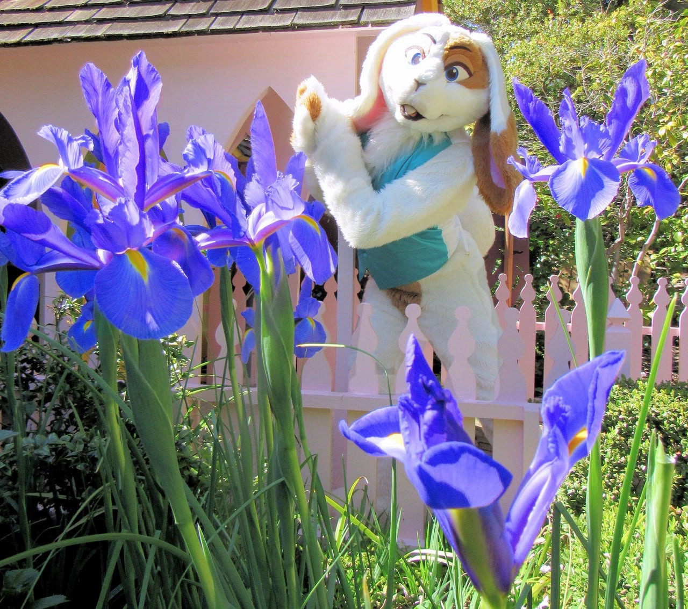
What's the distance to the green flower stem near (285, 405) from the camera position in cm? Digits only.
88.3
